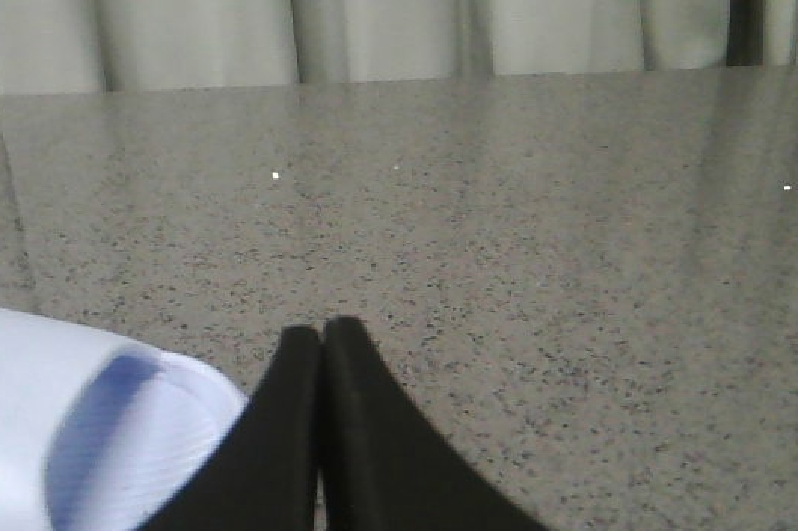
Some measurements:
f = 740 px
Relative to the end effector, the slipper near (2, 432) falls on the left.
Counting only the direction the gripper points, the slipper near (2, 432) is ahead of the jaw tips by 5.3 cm.
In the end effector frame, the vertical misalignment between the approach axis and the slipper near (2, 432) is 5.3 cm down.
